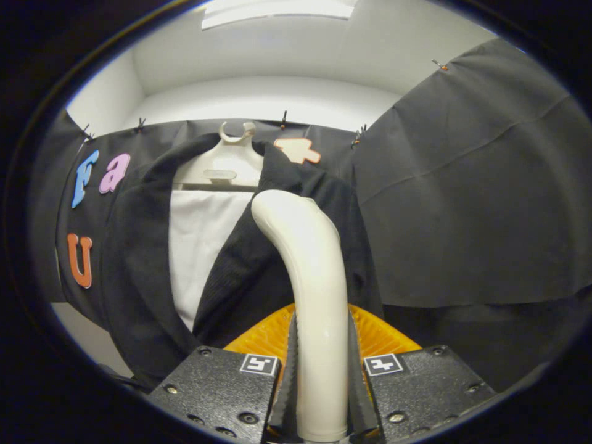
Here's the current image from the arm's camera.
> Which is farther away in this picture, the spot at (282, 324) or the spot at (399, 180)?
spot at (399, 180)
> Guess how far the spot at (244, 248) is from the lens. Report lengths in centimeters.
17.4
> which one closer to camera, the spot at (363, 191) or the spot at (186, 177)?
spot at (186, 177)
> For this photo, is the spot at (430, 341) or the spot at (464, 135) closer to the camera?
spot at (464, 135)
